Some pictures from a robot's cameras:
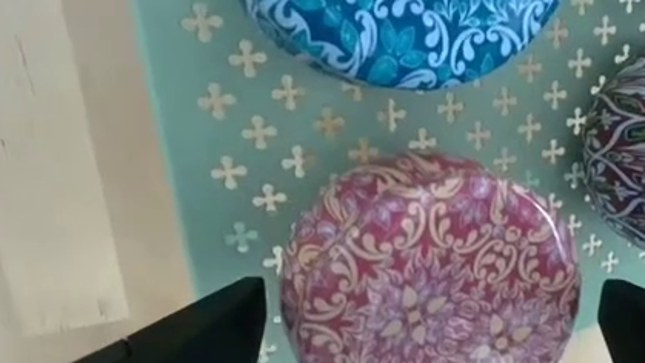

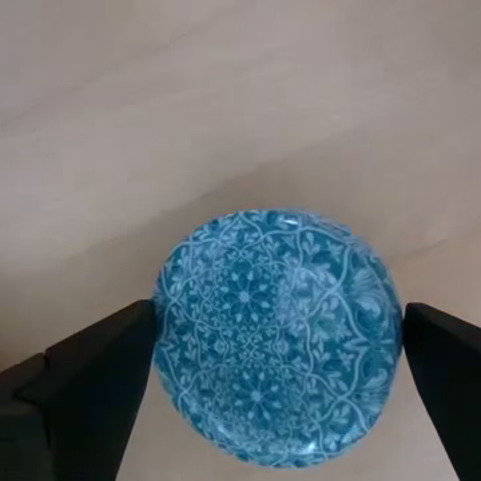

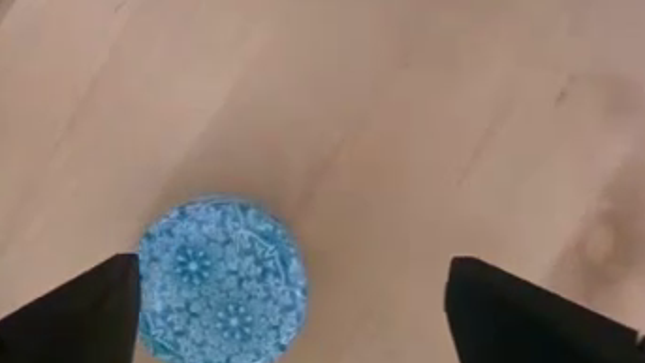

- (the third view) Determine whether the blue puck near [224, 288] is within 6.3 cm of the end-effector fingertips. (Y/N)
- N
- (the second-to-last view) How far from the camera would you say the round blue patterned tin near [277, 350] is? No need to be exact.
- The range from the camera to the round blue patterned tin near [277, 350] is 10 cm.
